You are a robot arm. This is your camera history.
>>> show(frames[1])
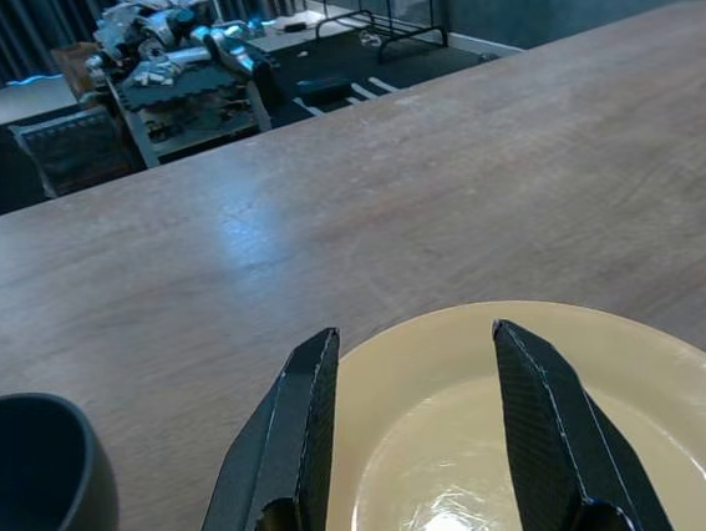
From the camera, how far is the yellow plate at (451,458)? around 20.0 centimetres
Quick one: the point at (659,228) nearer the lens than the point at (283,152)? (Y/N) Y
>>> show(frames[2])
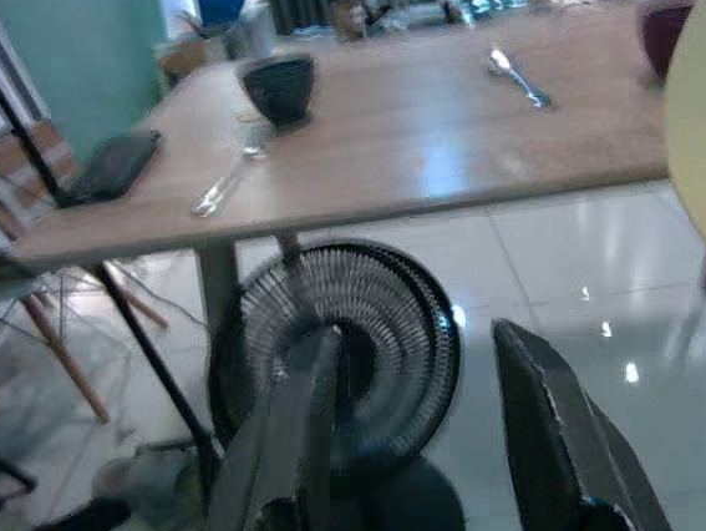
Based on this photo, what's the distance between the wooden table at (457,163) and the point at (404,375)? around 28.5 centimetres
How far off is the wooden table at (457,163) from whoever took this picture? around 44.0 centimetres
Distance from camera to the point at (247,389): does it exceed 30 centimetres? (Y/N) Y
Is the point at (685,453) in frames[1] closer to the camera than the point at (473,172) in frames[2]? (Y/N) Y
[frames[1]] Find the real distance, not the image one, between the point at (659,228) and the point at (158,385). around 30.7 centimetres
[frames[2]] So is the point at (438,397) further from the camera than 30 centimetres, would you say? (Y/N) Y
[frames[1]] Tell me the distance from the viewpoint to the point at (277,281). around 32.6 centimetres
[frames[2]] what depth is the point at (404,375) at around 61.5 centimetres
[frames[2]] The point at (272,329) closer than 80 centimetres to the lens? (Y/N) Y
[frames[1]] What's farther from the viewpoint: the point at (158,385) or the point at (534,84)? the point at (534,84)
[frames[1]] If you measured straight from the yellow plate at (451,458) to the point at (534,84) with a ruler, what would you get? around 45.6 centimetres
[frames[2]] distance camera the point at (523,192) around 38.5 centimetres
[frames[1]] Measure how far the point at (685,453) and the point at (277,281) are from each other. around 23.3 centimetres
